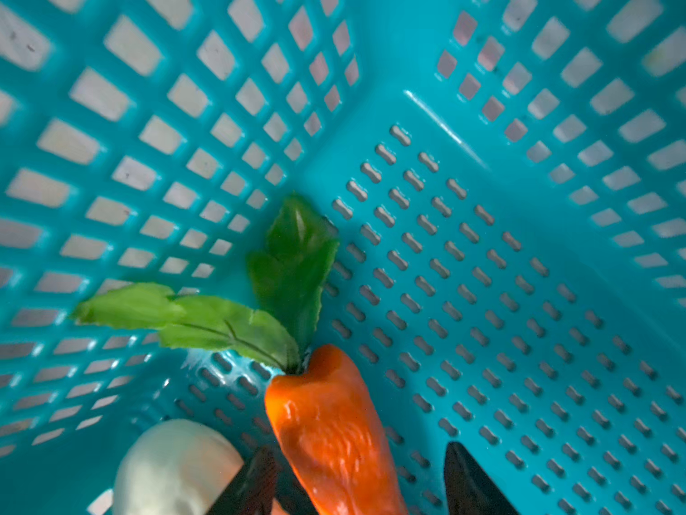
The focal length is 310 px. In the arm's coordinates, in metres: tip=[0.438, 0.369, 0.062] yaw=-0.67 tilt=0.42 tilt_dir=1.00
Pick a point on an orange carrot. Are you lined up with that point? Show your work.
Orange carrot: pixel (336, 438)
Going straight down, the gripper lands at: (352, 445)
Error right in the image ≈ -0.005 m
Error up in the image ≈ 0.002 m
Image right, in the arm's axes = (cos(yaw), sin(yaw)) = (cos(-0.67), sin(-0.67)) = (0.784, -0.621)
Image up, in the arm's axes = (-sin(yaw), cos(yaw)) = (0.621, 0.784)
Move = error right × image right + error up × image up = -0.005 × (0.784, -0.621) + 0.002 × (0.621, 0.784) = (-0.003, 0.005) m
New position = tip + move = (0.438, 0.369) + (-0.003, 0.005) = (0.435, 0.374) m
Distance to move = √((-0.003)² + 0.005²) = 0.006 m
Lined up (within 0.02 m)? 0.006 < 0.02, so yes
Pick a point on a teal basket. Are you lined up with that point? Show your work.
Teal basket: pixel (571, 236)
Going straight down, the gripper lands at: (352, 445)
Error right in the image ≈ 0.085 m
Error up in the image ≈ 0.066 m
Image right, in the arm's axes = (cos(yaw), sin(yaw)) = (cos(-0.67), sin(-0.67)) = (0.784, -0.621)
Image up, in the arm's axes = (-sin(yaw), cos(yaw)) = (0.621, 0.784)
Move = error right × image right + error up × image up = 0.085 × (0.784, -0.621) + 0.066 × (0.621, 0.784) = (0.108, -0.001) m
New position = tip + move = (0.438, 0.369) + (0.108, -0.001) = (0.546, 0.368) m
Distance to move = √(0.108² + (-0.001)²) = 0.108 m
Lined up (within 0.02 m)? 0.108 ≥ 0.02, so no
